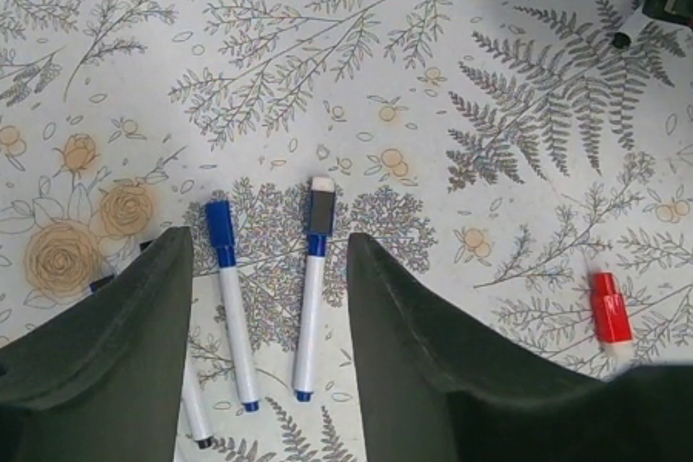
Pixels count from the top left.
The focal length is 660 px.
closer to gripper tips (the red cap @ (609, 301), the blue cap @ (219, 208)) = blue cap
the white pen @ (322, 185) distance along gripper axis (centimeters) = 12.8
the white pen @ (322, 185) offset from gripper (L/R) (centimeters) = 2.2 right
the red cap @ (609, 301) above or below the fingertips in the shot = below
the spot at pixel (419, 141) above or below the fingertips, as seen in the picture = above
